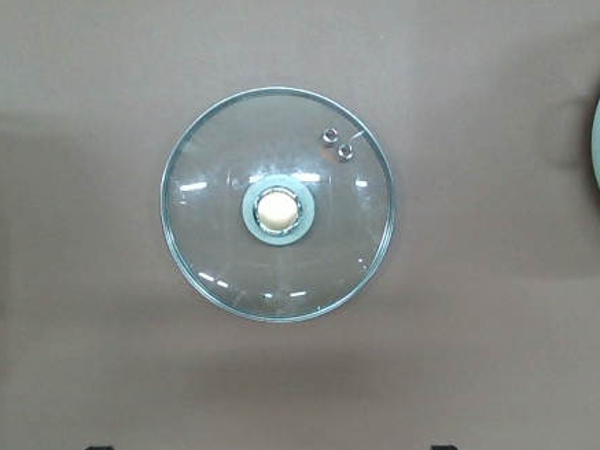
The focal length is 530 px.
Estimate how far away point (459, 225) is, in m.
0.559
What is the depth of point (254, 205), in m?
0.515
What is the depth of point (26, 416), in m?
0.575
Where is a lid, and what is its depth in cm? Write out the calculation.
Location: (278, 143)
Opposite edges: (161, 205), (394, 205)
Size in the image = 394 - 161 = 233 px
True size ≈ 23.9 cm
Depth = focal length * true size / size in the image = 530 * 23.9 / 233 = 54.4 cm
